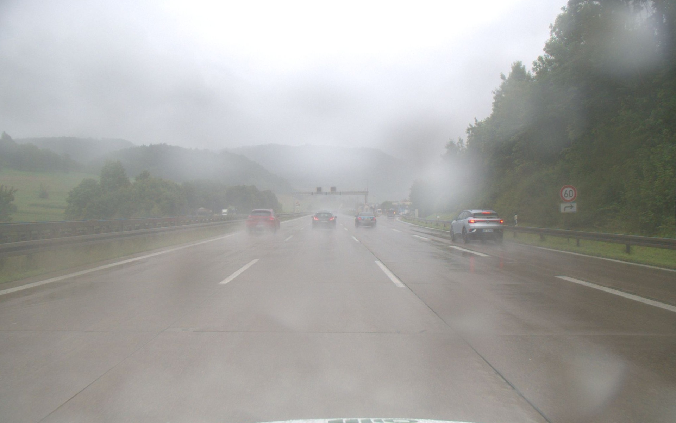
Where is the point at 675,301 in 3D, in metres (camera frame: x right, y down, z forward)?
(5.84, 1.56, 9.99)

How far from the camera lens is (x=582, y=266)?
2394 cm

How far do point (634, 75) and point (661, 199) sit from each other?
1716cm

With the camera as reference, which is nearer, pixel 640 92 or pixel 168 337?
pixel 168 337

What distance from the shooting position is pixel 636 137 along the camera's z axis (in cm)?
3765

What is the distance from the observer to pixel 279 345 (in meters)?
6.57

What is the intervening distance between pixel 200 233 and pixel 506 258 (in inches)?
640

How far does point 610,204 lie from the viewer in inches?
1212

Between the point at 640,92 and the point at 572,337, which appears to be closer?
the point at 572,337

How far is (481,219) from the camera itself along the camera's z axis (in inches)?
1029

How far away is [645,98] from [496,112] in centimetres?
2371

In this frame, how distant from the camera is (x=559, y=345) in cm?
658

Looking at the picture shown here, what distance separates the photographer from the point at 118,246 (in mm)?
19767

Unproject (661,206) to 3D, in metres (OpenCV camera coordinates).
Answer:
(14.45, -0.09, 25.83)

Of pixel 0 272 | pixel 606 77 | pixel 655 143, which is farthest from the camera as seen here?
pixel 606 77

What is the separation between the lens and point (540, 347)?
6577 millimetres

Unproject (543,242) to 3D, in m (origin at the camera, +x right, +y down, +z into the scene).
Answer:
(9.18, 1.51, 26.11)

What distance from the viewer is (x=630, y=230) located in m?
28.7

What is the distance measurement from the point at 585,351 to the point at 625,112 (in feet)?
127

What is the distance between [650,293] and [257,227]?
26.9 m

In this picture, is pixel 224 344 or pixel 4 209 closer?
pixel 224 344

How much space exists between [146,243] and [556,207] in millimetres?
17664

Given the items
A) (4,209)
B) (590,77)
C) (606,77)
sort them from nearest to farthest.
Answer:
(590,77), (606,77), (4,209)
